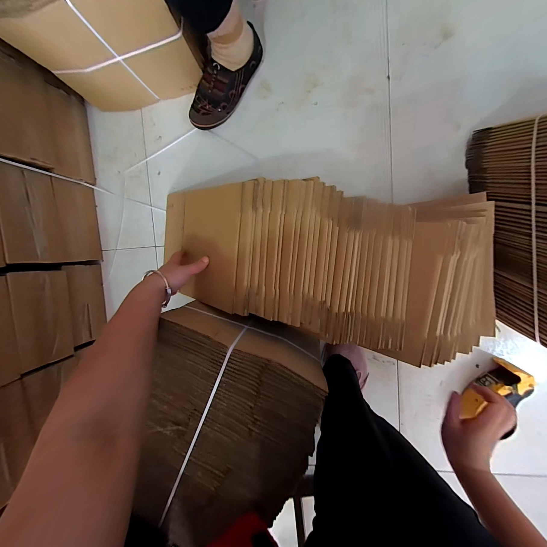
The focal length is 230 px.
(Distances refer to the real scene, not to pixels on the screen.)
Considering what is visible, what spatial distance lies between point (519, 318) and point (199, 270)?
0.60 meters

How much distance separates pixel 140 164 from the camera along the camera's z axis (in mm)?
604

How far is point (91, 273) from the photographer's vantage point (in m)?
0.62

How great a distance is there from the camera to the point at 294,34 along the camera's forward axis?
0.52 metres

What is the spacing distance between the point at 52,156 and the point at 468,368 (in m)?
1.06

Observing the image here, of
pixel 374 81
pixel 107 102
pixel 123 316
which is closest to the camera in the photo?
pixel 123 316

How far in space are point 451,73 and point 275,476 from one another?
0.84m

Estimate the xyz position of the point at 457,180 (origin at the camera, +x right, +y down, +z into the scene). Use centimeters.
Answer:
(40.7, -20.6, 51.4)

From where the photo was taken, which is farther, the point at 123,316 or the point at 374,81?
the point at 374,81

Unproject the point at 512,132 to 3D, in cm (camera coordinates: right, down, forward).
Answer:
(41.3, -24.4, 40.2)

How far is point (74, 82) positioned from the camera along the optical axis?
0.51 metres

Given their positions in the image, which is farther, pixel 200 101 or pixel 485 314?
pixel 200 101

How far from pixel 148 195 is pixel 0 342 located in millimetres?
413

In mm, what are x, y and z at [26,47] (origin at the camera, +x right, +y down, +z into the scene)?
(-448, -409, 420)

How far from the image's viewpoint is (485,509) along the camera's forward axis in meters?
0.33

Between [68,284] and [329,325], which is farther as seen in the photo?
[68,284]

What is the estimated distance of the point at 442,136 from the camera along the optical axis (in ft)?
1.64

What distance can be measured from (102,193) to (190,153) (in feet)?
0.89

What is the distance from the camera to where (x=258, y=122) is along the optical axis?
1.829 feet

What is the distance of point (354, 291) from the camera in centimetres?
38.0

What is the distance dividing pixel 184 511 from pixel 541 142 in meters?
0.83

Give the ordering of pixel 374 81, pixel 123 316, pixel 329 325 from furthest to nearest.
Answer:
pixel 374 81 > pixel 329 325 > pixel 123 316

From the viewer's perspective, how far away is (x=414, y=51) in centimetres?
50.4
